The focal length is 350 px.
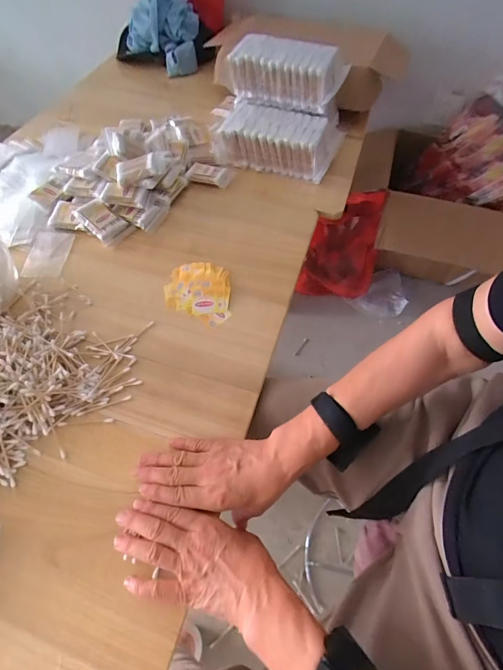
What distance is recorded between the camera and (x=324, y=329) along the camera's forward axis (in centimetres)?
112.0

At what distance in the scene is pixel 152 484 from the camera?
0.39 m

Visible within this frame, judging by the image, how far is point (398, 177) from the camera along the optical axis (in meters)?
1.31

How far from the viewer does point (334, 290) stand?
46.47 inches

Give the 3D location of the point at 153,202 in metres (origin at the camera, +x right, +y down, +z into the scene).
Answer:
(-0.186, -0.252, 0.654)

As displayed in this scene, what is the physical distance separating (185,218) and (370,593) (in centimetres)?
63.3

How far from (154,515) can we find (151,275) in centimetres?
36.5

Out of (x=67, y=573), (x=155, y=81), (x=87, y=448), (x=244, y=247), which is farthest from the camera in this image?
(x=155, y=81)

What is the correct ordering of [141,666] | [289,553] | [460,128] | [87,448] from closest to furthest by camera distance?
[141,666], [87,448], [289,553], [460,128]

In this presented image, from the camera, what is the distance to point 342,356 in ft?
3.58

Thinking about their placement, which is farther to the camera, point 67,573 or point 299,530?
point 299,530

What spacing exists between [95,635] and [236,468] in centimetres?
20.5

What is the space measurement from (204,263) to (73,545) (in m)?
0.42

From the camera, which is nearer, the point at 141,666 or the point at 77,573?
the point at 141,666

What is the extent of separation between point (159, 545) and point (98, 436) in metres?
0.16

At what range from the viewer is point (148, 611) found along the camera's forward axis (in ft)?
1.14

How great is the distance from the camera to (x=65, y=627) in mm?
342

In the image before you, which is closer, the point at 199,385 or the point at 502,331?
the point at 502,331

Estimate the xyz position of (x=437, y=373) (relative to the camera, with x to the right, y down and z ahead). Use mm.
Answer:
(183, 38, 340)

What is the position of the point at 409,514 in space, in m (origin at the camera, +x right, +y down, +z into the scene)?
(0.177, 0.201, 0.388)

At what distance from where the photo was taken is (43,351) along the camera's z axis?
47.5 centimetres

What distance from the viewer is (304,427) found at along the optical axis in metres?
0.37

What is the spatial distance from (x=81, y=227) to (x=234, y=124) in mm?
368
